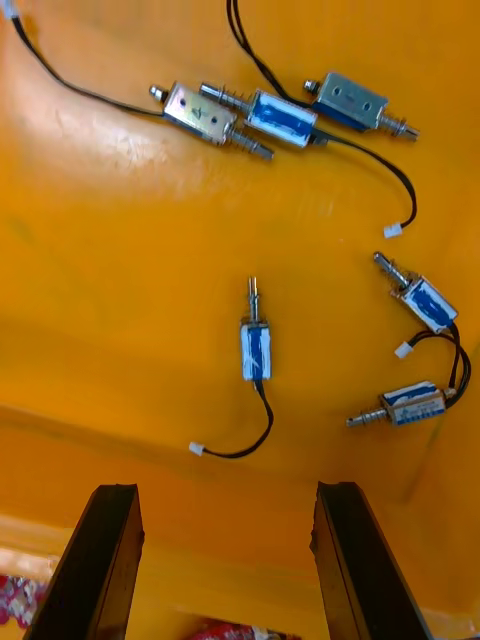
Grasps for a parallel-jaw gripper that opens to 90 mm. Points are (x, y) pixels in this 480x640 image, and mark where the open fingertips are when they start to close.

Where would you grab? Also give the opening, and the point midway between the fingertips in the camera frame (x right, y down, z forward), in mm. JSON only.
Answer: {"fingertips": [[219, 352], [288, 350]], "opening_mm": 37, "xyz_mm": [13, 22, 211]}

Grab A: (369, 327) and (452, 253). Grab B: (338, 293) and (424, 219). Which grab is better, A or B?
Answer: A

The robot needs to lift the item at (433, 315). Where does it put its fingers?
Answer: [[379, 312], [433, 260]]

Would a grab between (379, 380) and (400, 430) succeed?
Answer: Yes

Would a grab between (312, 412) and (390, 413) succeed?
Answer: No

